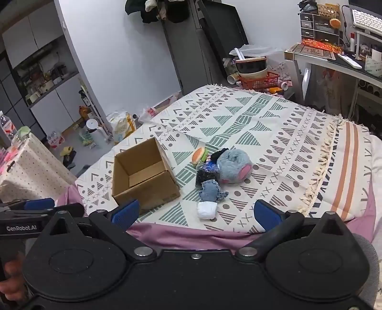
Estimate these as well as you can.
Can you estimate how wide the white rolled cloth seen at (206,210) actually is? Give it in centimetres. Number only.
4.3
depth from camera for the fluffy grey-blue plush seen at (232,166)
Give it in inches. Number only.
16.5
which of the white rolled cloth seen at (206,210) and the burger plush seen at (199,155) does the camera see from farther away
burger plush
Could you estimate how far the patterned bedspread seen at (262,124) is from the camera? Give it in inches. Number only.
23.0
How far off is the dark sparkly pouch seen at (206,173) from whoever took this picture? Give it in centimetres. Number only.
43.1
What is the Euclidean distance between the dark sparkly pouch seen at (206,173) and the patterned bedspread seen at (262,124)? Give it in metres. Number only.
0.300
